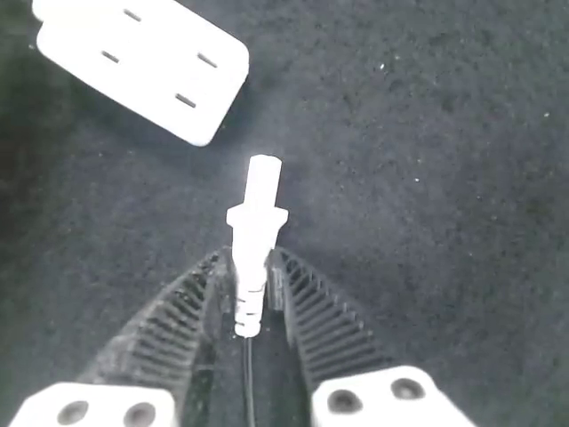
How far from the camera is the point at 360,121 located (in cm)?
12.6

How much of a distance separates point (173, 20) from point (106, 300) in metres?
0.084

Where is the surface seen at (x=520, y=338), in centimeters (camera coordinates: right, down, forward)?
(8.1, 4.4, 13.6)

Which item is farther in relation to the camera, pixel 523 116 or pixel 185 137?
pixel 523 116

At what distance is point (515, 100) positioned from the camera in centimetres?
12.9

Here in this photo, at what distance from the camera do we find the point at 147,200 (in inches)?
4.88

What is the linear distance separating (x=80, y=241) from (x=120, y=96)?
49mm

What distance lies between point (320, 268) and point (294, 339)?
1.56 inches

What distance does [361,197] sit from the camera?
12.8cm

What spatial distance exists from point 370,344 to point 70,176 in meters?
0.097

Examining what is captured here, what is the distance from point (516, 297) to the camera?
0.441ft

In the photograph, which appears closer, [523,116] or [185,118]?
[185,118]

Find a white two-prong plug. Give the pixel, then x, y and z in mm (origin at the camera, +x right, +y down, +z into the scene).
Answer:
(259, 205), at (-6, -1, 113)

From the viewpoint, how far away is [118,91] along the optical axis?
0.334 ft

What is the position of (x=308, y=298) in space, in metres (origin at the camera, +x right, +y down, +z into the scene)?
(0.007, 0.023, 0.103)

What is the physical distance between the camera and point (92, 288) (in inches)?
4.93

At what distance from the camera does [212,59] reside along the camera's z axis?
4.02 inches
